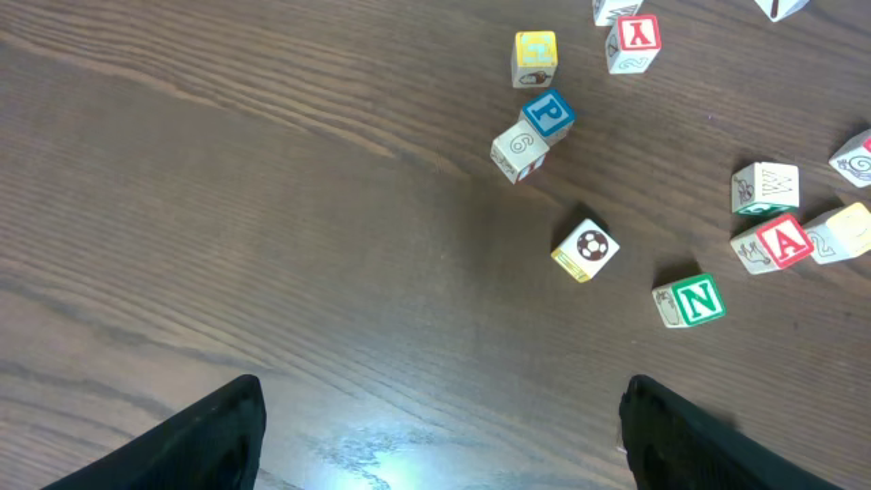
1. Straight-line distance, the blue-lettered cube at pixel (546,113) to the yellow-topped cube at pixel (534,59)? Tell me briefly.
That's roughly 46mm.
2. Can I get the width of the blue-lettered cube at pixel (546,113)? Tell me briefly.
Approximately 34mm.
3. gripper aperture needed for the yellow-topped cube at pixel (534,59)? Tell me briefly.
Best guess: 34mm.
